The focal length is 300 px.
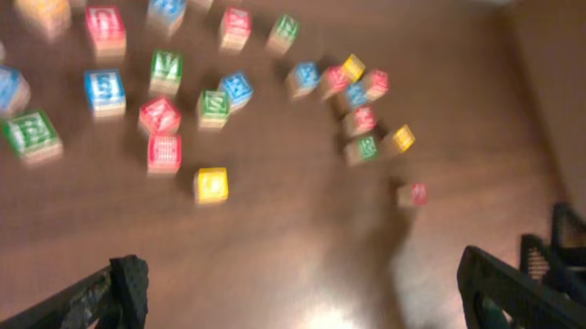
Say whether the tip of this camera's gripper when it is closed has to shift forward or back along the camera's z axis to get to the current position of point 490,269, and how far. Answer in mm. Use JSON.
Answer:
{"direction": "back", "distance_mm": 18}

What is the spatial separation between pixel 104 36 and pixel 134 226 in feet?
0.674

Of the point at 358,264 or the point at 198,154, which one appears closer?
the point at 198,154

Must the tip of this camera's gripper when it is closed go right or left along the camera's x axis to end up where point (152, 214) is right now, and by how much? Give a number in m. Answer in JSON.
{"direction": "left", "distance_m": 0.153}

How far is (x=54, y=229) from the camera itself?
0.280 meters

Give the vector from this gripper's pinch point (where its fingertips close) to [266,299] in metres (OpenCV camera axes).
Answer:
(-0.031, 0.128, 0.262)

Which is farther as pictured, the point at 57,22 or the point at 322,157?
the point at 322,157

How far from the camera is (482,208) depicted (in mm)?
603

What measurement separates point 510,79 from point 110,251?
0.988 m

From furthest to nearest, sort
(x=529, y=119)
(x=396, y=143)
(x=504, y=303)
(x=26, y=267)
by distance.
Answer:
(x=529, y=119) → (x=396, y=143) → (x=26, y=267) → (x=504, y=303)

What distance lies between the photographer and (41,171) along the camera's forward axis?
286 millimetres

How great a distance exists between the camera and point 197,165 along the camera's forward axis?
357 mm

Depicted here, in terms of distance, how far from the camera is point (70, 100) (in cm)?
31.2

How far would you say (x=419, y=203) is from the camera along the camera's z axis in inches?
18.75

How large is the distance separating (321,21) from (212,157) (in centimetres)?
32.1

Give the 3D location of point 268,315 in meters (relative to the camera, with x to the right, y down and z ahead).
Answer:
(-0.030, 0.180, 0.354)

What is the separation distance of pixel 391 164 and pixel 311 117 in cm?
16.7

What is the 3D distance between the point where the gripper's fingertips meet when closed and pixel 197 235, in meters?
0.270

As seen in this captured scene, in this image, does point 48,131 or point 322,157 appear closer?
point 48,131

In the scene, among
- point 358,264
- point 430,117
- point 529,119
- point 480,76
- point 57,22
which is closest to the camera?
point 57,22

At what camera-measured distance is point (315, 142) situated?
447 millimetres

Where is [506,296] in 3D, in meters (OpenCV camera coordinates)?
(0.048, 0.029, 0.066)

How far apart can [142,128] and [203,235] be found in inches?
5.47

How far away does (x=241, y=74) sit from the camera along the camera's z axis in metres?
0.391

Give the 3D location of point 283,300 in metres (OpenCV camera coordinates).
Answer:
(-0.013, 0.167, 0.366)

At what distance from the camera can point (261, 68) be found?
435 millimetres
